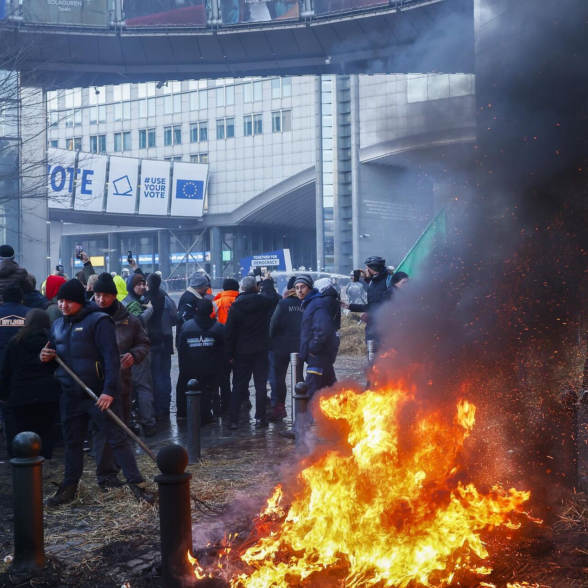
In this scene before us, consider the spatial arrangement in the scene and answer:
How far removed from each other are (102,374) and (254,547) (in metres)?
2.38

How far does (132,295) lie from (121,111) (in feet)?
152

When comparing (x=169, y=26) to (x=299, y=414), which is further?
(x=169, y=26)

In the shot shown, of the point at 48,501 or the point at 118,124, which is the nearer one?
the point at 48,501

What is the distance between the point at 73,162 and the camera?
26.4 meters

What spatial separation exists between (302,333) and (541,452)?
12.4 ft

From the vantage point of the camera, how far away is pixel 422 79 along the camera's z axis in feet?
29.7

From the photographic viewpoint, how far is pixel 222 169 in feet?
154

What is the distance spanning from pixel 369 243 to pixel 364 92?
5787 millimetres

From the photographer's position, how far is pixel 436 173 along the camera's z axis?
6.77m

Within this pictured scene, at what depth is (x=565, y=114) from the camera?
6.05 metres

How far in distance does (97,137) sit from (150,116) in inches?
212

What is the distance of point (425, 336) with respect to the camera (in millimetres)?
5800

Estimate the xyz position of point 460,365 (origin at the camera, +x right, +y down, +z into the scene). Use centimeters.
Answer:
(126, 54, 565)

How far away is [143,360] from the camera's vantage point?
8147 mm

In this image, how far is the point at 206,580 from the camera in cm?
443

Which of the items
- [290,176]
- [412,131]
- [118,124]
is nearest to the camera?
[412,131]

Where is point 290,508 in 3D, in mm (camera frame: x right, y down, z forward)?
(-22, 1427, 5030)

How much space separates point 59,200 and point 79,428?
2508 cm

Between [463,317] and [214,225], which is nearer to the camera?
[463,317]

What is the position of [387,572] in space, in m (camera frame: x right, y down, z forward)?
(0.53, 1.57, 4.28)

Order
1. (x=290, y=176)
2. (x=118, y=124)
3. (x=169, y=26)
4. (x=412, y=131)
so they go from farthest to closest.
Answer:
(x=118, y=124), (x=290, y=176), (x=169, y=26), (x=412, y=131)

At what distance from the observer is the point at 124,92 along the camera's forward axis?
52.8 meters
